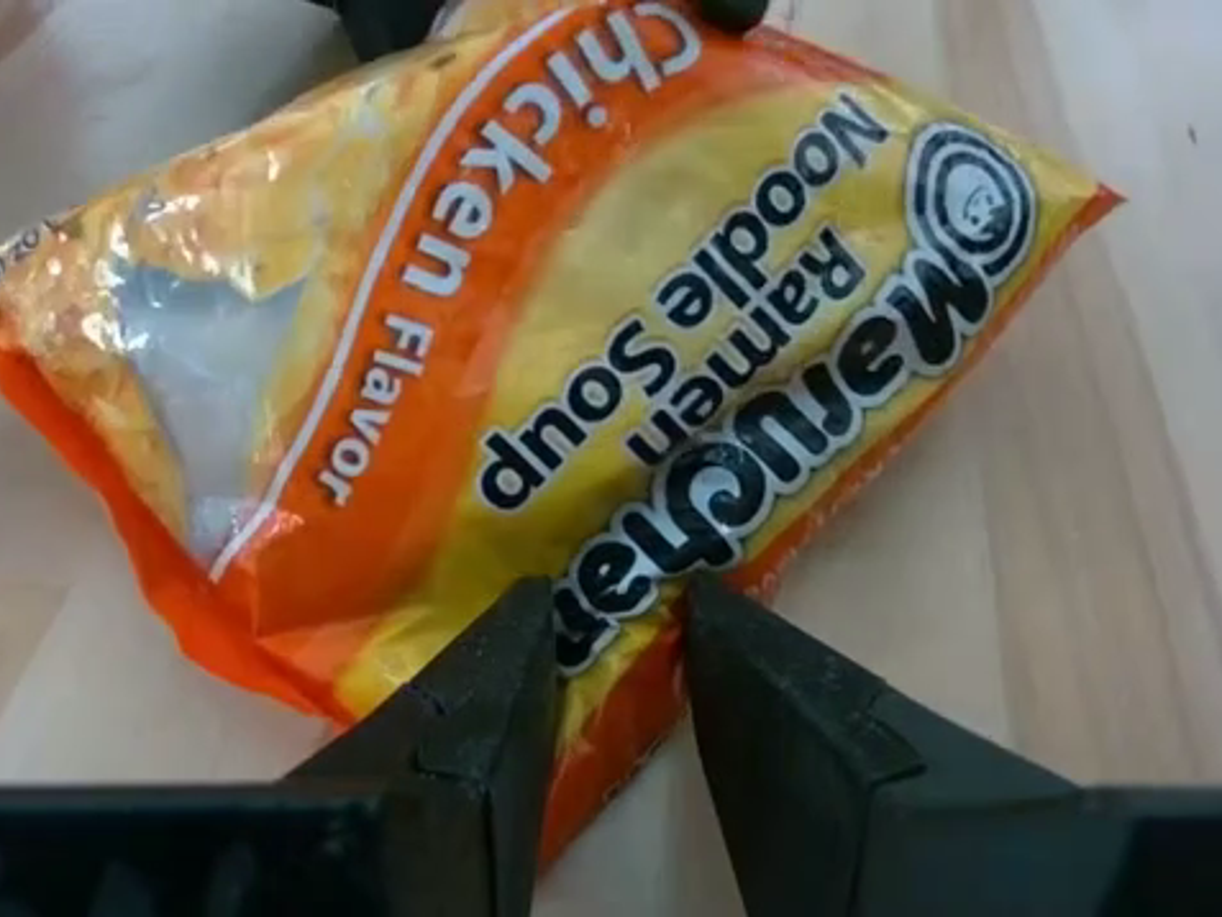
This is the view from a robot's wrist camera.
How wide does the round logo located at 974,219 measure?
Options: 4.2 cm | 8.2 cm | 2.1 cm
2.1 cm
